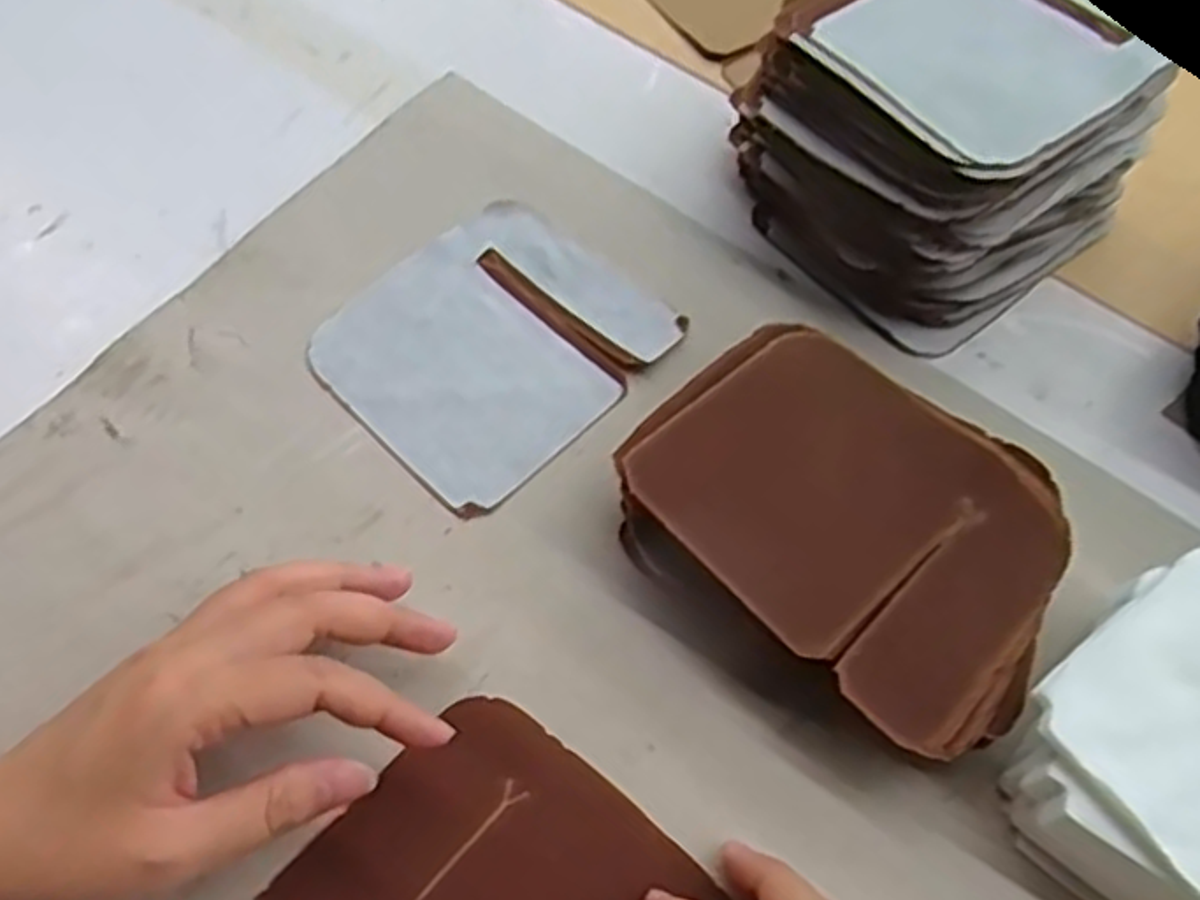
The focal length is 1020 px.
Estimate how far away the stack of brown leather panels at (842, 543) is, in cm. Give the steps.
Edges: (656, 408), (1023, 704)
Physical size: about 17.1 cm
Apparent size = sqrt((1023 - 656)^2 + (704 - 408)^2) = 471 px
Depth = focal length * physical size / apparent size = 1020 * 17.1 / 471 = 37.0 cm
